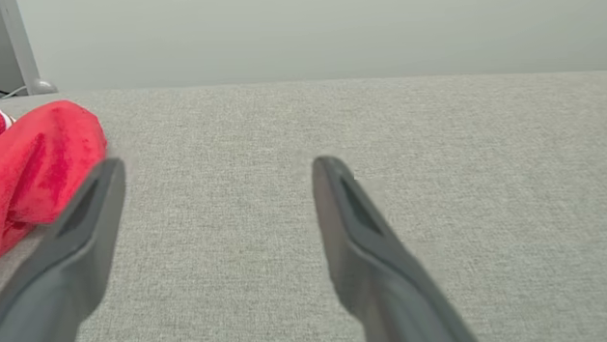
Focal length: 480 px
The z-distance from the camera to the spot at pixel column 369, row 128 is 15 in.
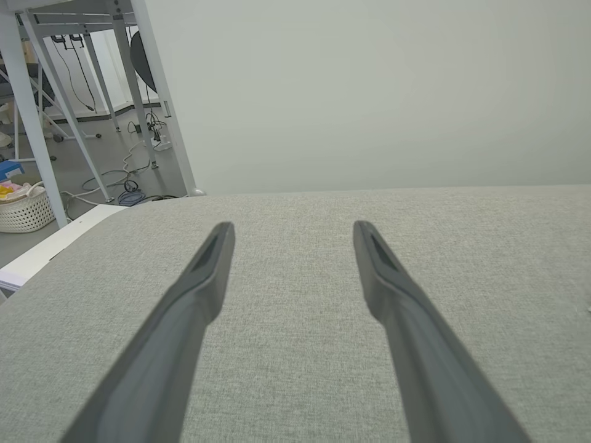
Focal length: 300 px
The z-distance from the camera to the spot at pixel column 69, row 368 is 9 in.
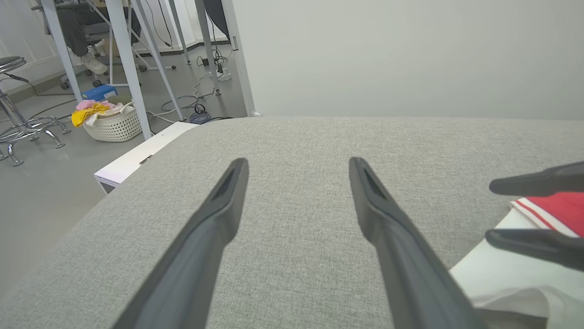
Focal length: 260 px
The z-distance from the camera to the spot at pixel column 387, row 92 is 24 in.
